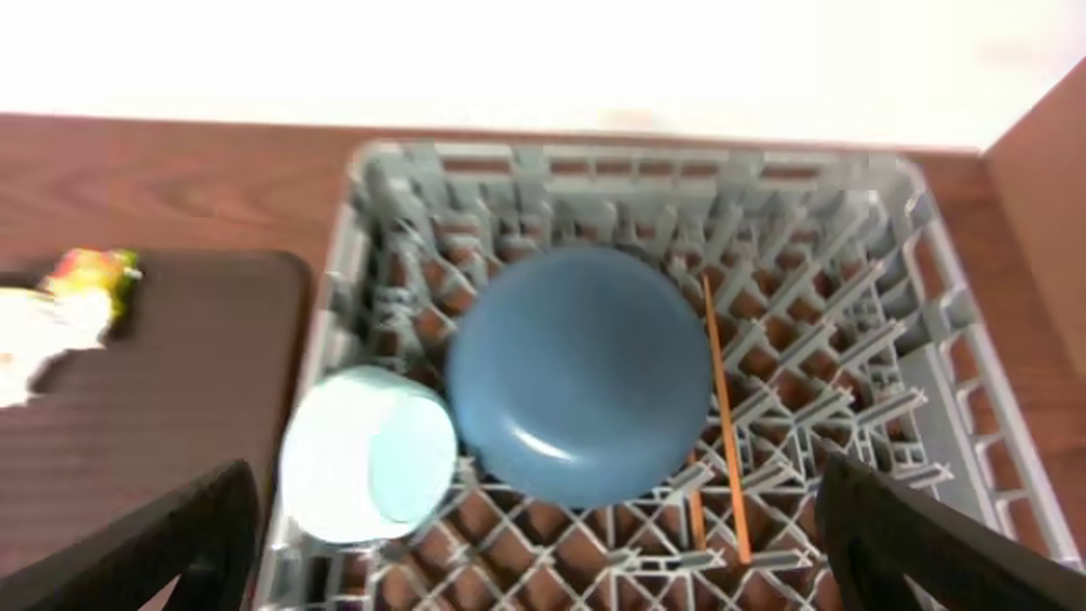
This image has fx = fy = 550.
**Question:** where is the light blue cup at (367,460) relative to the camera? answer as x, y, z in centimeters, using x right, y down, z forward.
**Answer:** (-10.3, 9.6, 33.4)

